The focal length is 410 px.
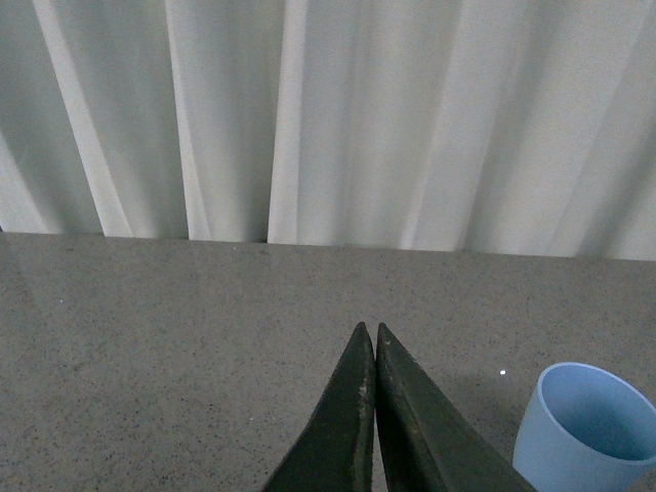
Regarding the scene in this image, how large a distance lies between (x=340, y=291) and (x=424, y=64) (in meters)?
0.30

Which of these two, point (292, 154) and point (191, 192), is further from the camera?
point (191, 192)

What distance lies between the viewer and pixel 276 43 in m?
0.50

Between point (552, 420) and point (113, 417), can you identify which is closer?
point (552, 420)

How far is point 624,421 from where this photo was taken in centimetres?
28.4

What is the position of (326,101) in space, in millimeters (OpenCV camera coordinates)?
(-1, -182, 495)

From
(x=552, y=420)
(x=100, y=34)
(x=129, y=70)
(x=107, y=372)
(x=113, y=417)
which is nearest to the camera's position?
(x=552, y=420)

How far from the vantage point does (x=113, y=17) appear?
465 mm

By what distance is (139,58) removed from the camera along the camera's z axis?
1.640ft

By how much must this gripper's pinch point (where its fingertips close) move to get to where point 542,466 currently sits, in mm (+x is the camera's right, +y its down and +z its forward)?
(141, 129, 181)

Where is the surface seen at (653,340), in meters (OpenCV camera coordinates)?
(0.384, 0.104, 0.477)

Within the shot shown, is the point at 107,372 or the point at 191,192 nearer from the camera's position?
the point at 107,372

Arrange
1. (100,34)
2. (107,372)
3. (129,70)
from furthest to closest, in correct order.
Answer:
1. (129,70)
2. (100,34)
3. (107,372)

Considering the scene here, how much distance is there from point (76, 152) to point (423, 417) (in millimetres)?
640

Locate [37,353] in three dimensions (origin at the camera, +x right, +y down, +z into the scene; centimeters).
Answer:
(-30.7, 10.7, 42.9)

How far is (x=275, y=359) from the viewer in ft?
1.42

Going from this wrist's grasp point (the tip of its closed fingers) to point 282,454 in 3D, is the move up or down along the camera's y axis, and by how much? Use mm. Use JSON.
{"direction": "down", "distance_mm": 149}

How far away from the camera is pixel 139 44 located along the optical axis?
0.49m

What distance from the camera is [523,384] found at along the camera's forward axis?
1.358ft

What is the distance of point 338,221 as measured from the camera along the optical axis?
1.997ft

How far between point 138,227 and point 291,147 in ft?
0.91

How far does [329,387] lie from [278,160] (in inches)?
18.99

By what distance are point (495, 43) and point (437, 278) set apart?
11.69 inches

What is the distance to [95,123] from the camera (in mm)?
506

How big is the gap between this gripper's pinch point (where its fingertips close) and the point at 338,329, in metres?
0.38

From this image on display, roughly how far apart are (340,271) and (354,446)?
51.7cm

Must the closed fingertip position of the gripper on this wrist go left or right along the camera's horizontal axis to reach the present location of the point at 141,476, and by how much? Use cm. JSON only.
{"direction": "left", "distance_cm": 15.7}
